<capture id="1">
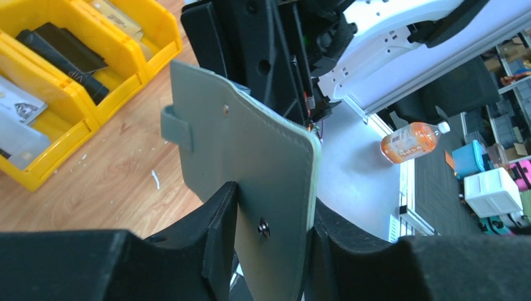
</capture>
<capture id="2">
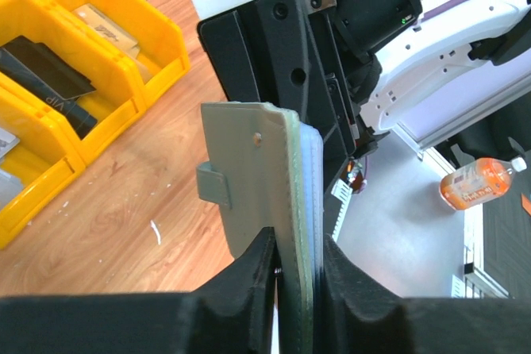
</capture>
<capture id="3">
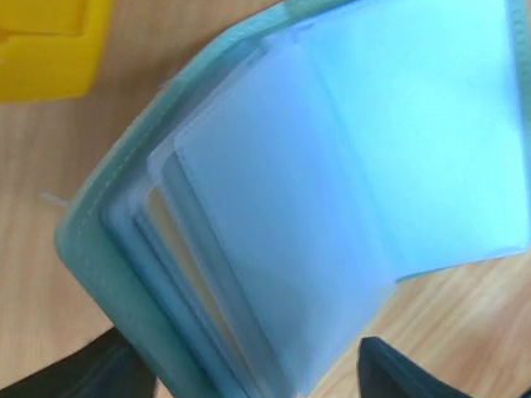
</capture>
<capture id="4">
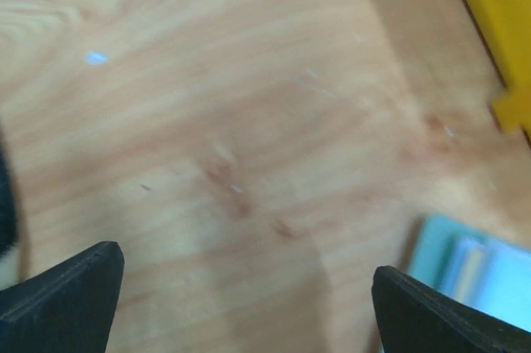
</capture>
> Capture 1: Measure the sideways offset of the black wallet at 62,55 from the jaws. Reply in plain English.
31.5 cm to the left to line up with the black wallet at 62,55.
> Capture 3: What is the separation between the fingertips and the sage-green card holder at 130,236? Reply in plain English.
6.1 cm, roughly.
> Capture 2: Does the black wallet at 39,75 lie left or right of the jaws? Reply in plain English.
Hmm, left.
